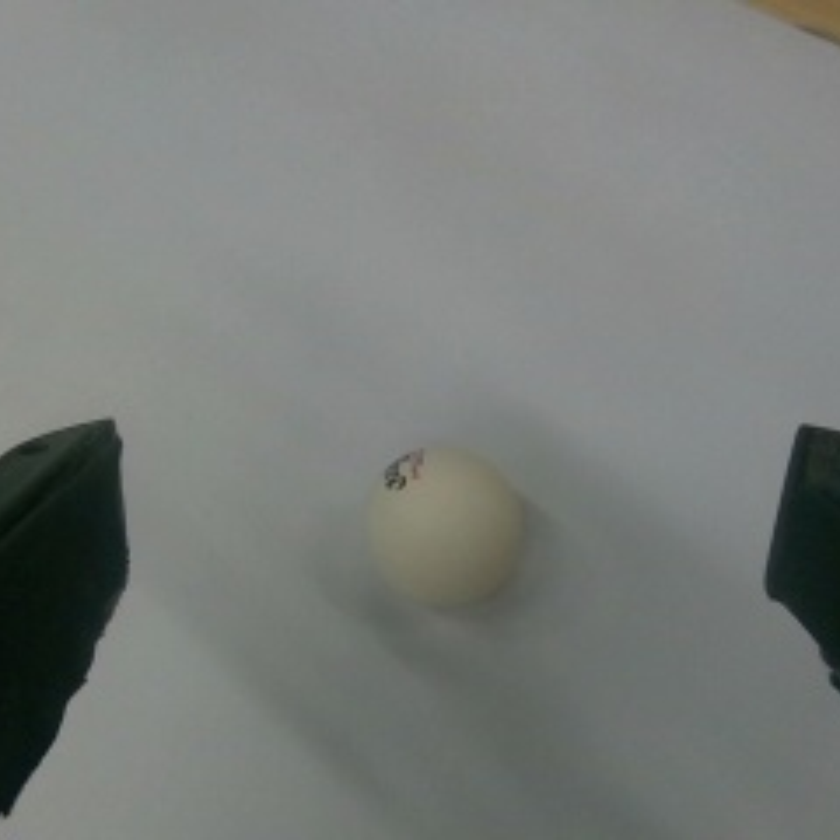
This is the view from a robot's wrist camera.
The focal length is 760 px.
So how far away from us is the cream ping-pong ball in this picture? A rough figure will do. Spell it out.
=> Seven inches.
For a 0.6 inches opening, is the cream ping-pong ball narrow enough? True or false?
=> False.
